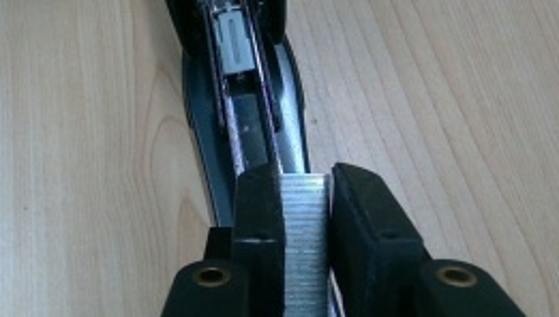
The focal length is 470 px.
From where this photo was taken, how far away is the stapler at (247, 97)?
183 mm

Between the stapler at (247, 97) and the point at (176, 116), what's the distance?
50 mm

please estimate depth for the point at (348, 63)
228 mm

Work out how far the point at (82, 240) is from the camera's viewpoint.
195 mm

Any idea how far the point at (82, 240) is from the point at (183, 114)?
72 mm

